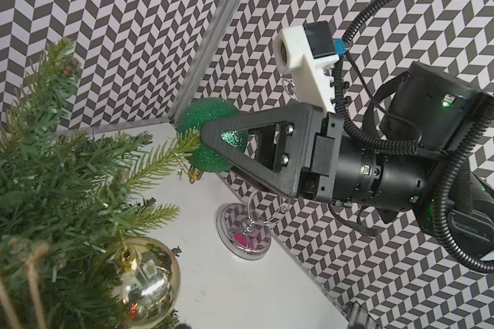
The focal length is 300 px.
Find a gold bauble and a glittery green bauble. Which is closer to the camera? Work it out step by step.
Gold bauble: at (145, 261), depth ≈ 17.6 cm
Glittery green bauble: at (204, 109), depth ≈ 23.0 cm
Depths: 17.6 < 23.0
Closer: gold bauble
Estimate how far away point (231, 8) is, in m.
0.721
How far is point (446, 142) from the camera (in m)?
0.247
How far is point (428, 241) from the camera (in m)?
0.660
